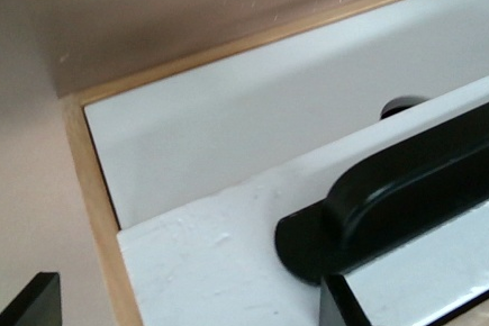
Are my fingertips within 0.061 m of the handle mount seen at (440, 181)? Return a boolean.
false

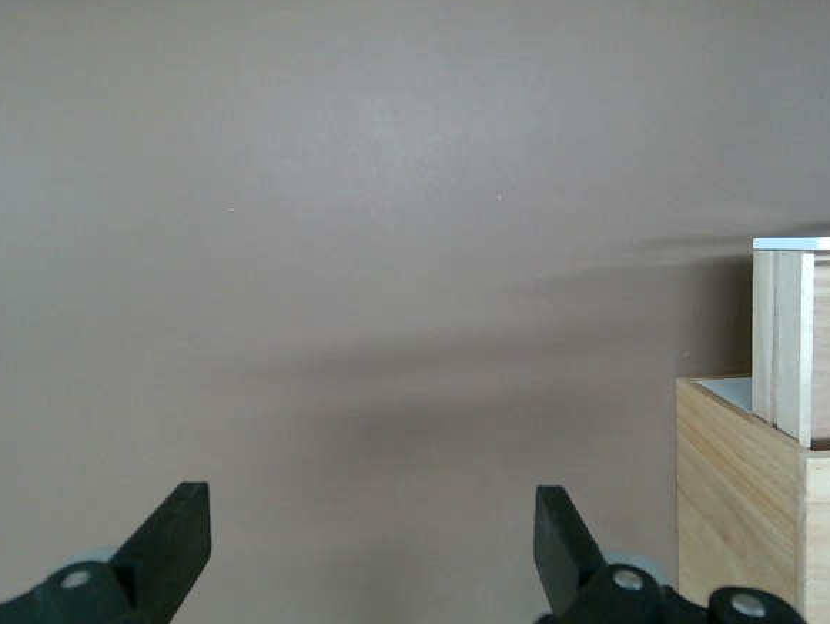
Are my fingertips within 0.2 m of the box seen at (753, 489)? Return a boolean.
false

